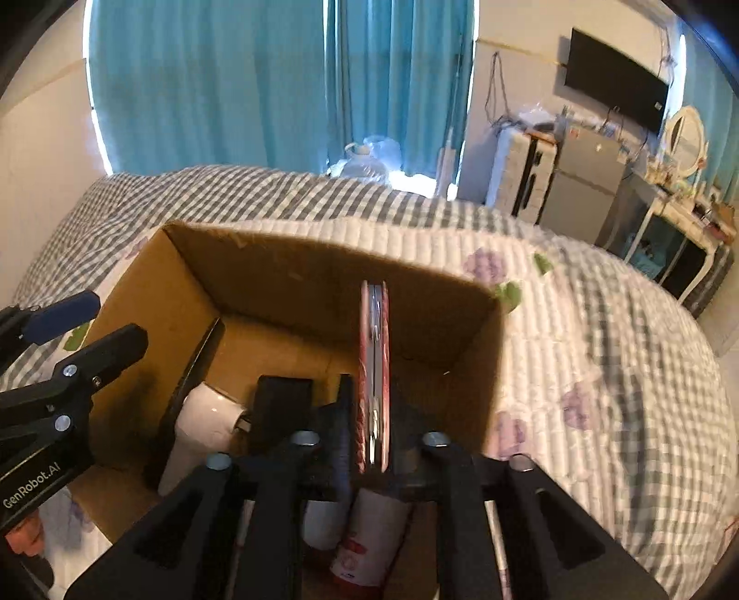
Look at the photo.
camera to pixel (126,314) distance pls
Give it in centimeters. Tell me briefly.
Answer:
13.6 cm.
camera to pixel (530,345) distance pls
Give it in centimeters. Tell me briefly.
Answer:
21.1 cm.
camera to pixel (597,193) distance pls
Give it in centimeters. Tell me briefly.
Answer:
105.5 cm.
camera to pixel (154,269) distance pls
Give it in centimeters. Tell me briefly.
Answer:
15.3 cm.
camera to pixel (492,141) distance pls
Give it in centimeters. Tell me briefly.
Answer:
145.1 cm.
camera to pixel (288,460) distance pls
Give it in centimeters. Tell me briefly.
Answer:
6.6 cm.
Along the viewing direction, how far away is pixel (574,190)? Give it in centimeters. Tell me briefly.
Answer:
The camera is 111.6 cm from pixel (574,190).
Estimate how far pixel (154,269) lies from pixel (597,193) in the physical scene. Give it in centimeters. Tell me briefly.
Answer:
My estimate is 174.0 cm.
